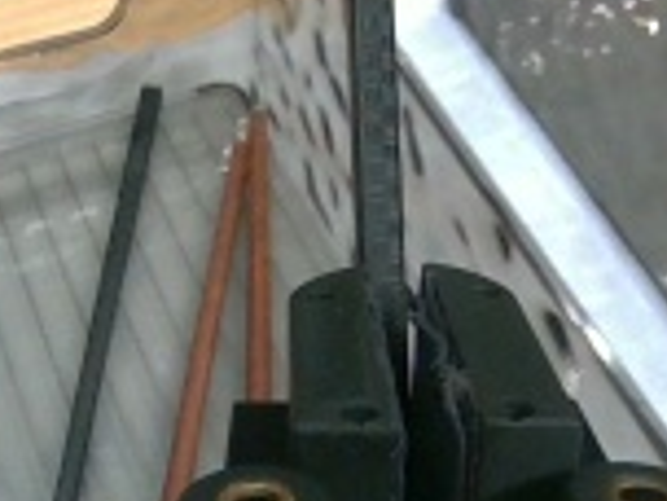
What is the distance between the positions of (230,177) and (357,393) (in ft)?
0.606

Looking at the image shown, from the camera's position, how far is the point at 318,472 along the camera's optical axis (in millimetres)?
76

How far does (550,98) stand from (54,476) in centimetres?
17.2

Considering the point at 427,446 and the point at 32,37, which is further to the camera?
the point at 32,37

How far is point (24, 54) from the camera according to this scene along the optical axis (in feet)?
0.825

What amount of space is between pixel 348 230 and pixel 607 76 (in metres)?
0.079

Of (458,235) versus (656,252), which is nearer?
(458,235)

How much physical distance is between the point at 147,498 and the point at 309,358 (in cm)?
14.0

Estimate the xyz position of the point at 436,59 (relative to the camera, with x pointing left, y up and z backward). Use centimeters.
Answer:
(-3.2, 6.0, -30.8)

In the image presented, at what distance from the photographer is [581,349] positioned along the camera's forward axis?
16.2 centimetres

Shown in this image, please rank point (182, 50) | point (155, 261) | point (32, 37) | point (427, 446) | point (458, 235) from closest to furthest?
point (427, 446)
point (458, 235)
point (155, 261)
point (182, 50)
point (32, 37)

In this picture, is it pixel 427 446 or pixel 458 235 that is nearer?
pixel 427 446

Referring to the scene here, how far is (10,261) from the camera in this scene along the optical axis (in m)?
0.247

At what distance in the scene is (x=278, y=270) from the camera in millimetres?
253

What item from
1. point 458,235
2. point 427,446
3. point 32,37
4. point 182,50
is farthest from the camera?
point 32,37

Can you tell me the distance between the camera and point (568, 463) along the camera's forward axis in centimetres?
7.7

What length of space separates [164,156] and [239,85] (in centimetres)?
3.4

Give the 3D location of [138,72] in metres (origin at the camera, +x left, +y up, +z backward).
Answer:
(0.056, 0.050, -0.274)

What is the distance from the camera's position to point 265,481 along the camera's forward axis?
73mm

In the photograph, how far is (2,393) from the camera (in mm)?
225

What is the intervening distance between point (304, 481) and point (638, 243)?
0.208 metres

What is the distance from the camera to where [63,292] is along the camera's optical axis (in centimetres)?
24.2

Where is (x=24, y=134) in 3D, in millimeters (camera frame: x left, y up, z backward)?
(88, 33, -270)
